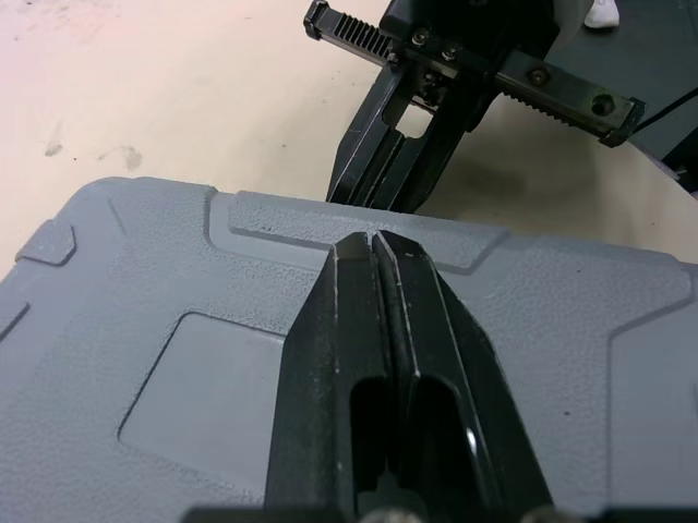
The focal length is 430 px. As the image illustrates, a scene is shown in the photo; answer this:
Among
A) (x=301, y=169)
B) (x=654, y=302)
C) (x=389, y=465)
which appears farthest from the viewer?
(x=301, y=169)

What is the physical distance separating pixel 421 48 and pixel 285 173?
99 millimetres

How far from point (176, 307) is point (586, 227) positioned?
15.0 centimetres

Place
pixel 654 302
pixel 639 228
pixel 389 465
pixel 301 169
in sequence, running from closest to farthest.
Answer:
pixel 389 465 < pixel 654 302 < pixel 639 228 < pixel 301 169

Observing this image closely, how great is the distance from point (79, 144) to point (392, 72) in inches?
8.63

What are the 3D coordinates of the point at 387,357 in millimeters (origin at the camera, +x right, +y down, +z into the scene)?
(5, 13, 60)

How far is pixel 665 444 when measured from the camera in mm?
77

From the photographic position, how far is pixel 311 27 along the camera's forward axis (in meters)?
0.156

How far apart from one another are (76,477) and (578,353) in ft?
0.340

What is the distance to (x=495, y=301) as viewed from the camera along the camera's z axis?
9.5 centimetres

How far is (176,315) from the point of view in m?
0.103

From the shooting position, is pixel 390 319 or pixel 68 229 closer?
pixel 390 319

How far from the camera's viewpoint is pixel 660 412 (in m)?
0.079

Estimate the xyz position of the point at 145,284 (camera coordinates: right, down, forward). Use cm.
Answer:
(-5.3, 0.6, 11.0)

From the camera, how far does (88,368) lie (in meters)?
0.097

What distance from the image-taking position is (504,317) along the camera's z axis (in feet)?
0.302

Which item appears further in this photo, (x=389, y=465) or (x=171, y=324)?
(x=171, y=324)

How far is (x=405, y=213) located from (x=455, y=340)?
0.286 feet

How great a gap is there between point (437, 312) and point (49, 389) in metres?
0.089

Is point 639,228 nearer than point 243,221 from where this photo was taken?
No

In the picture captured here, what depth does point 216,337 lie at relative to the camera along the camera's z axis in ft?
0.322

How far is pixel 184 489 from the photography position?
8.0 cm

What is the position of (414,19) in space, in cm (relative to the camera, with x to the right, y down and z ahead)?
(2.0, -7.4, 12.8)
